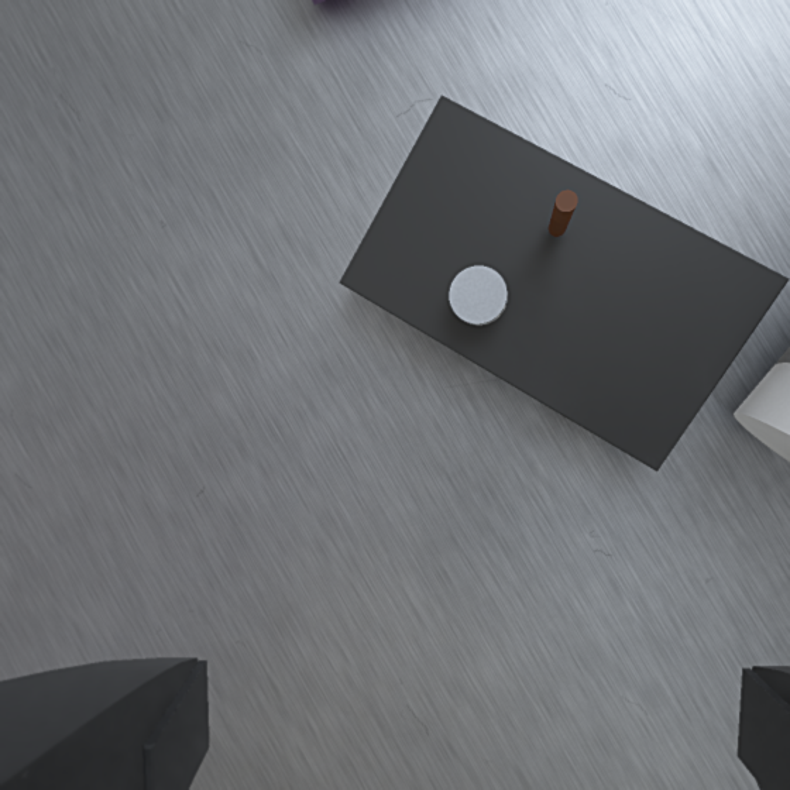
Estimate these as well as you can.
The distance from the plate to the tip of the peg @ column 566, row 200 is 0.029 metres.
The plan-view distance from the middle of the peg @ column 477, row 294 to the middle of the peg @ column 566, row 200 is 0.027 metres.
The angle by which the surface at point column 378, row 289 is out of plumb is 90°.
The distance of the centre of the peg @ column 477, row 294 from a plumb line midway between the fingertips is 0.070 metres.
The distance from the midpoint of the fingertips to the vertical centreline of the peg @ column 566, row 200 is 0.090 metres.
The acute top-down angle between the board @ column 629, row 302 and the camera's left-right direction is 31°.
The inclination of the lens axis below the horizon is 78°.
